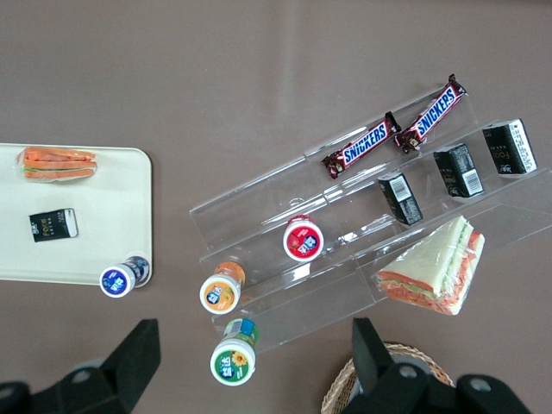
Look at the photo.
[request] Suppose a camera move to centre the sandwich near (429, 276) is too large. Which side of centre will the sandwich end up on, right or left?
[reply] Left.
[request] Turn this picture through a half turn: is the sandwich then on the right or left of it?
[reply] Left.
